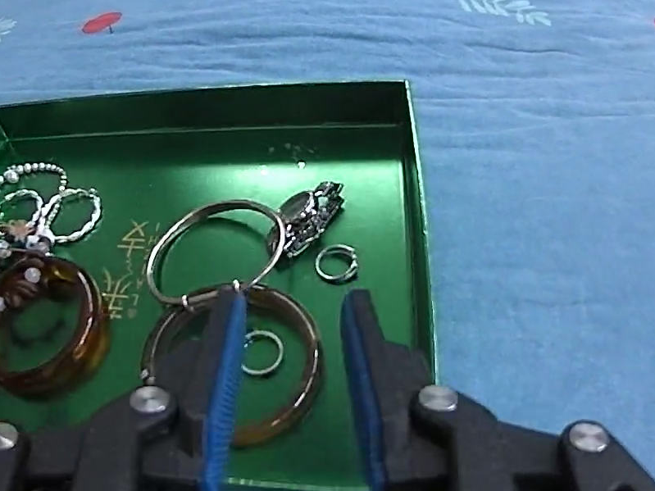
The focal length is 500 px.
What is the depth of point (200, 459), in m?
0.07
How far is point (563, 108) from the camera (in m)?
0.30
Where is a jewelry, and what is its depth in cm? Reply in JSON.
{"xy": [334, 249], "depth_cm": 23.9}
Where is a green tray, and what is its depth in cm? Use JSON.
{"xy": [156, 156], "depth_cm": 30.7}
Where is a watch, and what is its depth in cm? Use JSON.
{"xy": [307, 212], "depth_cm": 24.1}
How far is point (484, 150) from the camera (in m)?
0.28
